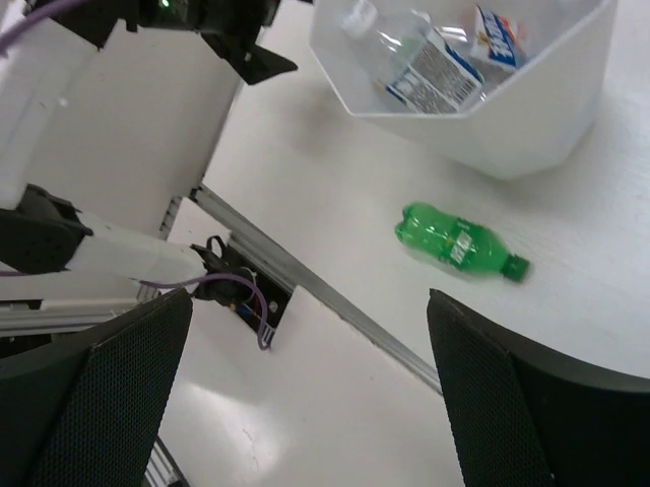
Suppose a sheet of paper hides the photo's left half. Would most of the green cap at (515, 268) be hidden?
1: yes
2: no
2
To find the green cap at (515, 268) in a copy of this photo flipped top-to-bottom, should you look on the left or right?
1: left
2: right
2
